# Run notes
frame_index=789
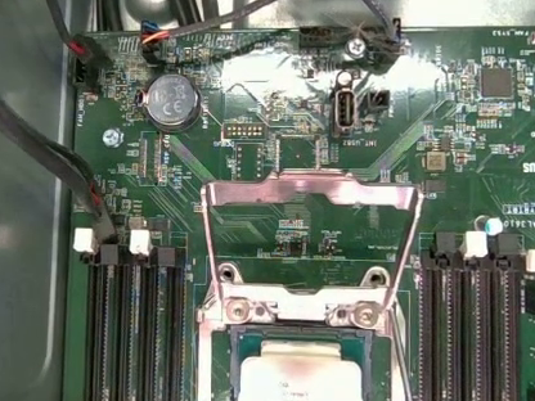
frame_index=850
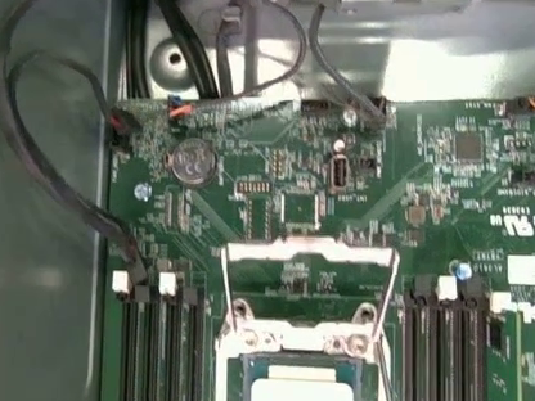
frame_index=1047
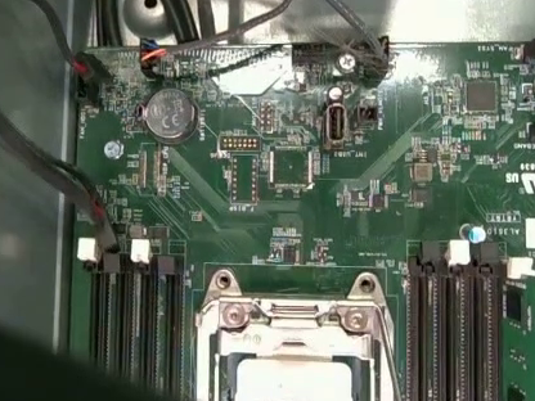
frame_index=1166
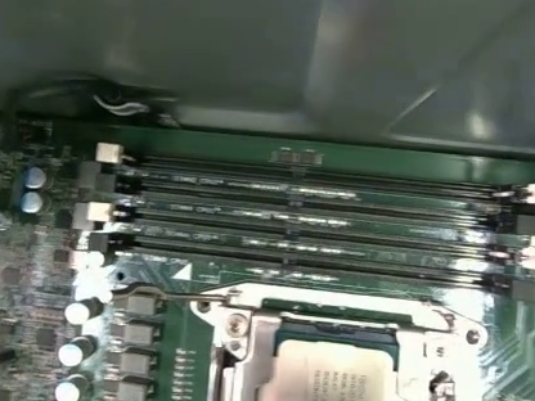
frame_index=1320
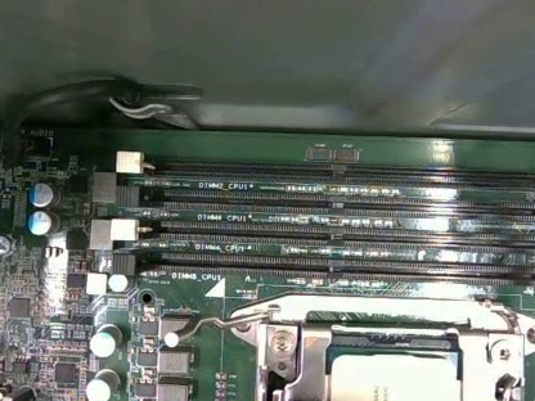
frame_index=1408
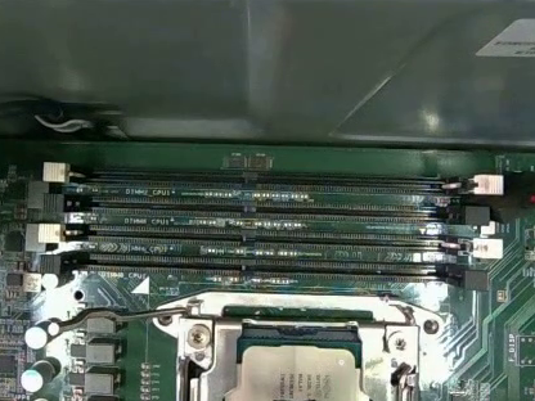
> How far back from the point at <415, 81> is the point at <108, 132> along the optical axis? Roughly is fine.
The gap is 74 mm.
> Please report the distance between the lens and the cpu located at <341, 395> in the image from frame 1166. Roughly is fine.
Close to 174 mm.
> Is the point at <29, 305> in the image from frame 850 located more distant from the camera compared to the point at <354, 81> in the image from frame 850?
no
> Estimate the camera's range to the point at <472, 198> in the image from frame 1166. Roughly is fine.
The camera is 180 mm from the point at <472, 198> in the image from frame 1166.
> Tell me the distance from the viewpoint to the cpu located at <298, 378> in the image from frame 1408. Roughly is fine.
Depth: 174 mm.
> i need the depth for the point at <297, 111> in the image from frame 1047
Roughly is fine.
I'd say 205 mm.
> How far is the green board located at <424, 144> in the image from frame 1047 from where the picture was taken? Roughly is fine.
Somewhere near 203 mm.
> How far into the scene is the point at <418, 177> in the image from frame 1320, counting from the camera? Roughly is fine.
169 mm from the camera.
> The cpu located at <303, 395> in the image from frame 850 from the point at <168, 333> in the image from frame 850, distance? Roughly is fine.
Close to 63 mm.
